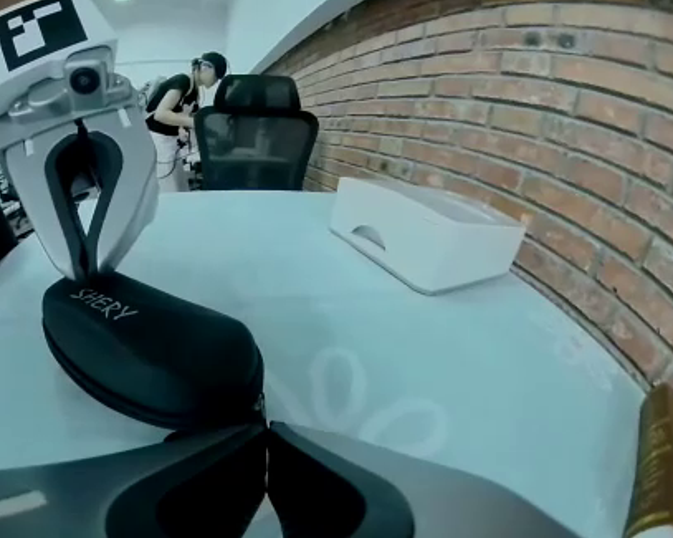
depth check: the spot at (343, 207) vs the spot at (105, 345), which is farther
spot at (343, 207)
camera to the spot at (397, 116) distance pls
Use inches.
28.6
Depth to the spot at (75, 260), please. Use inches.
3.3
Looking at this photo, what's the depth of the spot at (227, 80), in inches?
33.4
what depth is the spot at (192, 278) at
Use inches.
8.7
Say the depth of the spot at (417, 436). Use inches.
5.2
